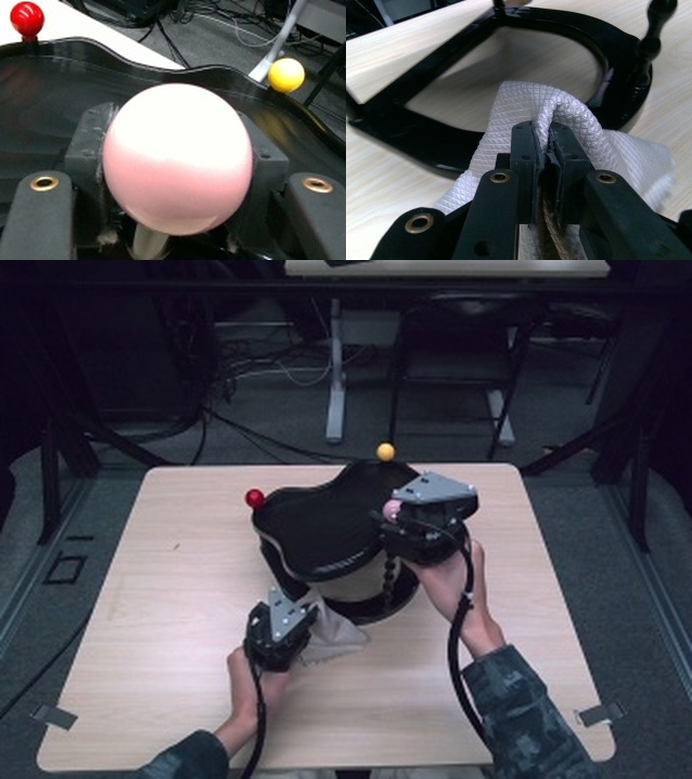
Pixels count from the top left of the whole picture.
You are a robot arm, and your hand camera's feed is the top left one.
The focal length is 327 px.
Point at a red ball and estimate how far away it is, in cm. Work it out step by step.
Pixel: (26, 18)
Opposite edges: (14, 6), (38, 31)
Apparent span = √((38 - 14)² + (31 - 6)²) = 35 px
Real span ≈ 3.0 cm
Distance = focal length × real span / apparent span = 327 × 3.0 / 35 = 28.0 cm
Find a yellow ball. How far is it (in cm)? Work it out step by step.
Pixel: (286, 74)
Opposite edges: (273, 88), (299, 62)
Apparent span = √((299 - 273)² + (88 - 62)²) = 37 px
Real span ≈ 3.2 cm
Distance = focal length × real span / apparent span = 327 × 3.2 / 37 = 28.3 cm
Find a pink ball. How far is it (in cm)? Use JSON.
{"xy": [177, 158], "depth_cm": 7.0}
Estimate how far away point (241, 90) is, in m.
0.323
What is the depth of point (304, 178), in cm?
7.1
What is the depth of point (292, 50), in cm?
181.3
